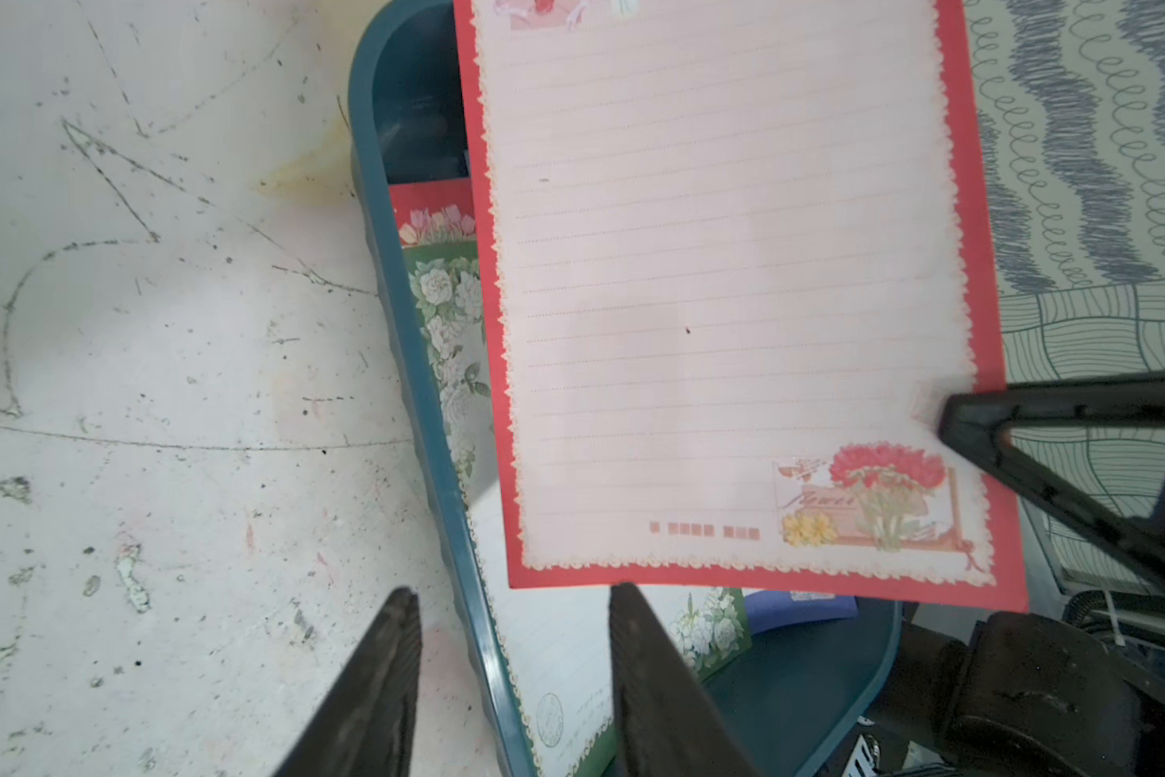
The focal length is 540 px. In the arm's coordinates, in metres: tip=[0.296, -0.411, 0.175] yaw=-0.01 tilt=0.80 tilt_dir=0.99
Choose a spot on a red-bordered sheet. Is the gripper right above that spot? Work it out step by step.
Red-bordered sheet: at (734, 230)
Spot straight below the gripper: (338, 501)
Gap right in the image ≈ 0.105 m
Gap up in the image ≈ 0.093 m
Image right, in the arm's axes = (cos(yaw), sin(yaw)) = (cos(-0.01), sin(-0.01)) = (1.000, -0.010)
Image up, in the arm's axes = (-sin(yaw), cos(yaw)) = (0.010, 1.000)
Move = gap right × image right + gap up × image up = 0.105 × (1.000, -0.010) + 0.093 × (0.010, 1.000) = (0.106, 0.092) m
New position = tip + move = (0.296, -0.411) + (0.106, 0.092) = (0.402, -0.319) m
Distance to move = √(0.106² + 0.092²) = 0.140 m
Lined up (within 0.02 m)? 0.140 ≥ 0.02, so no
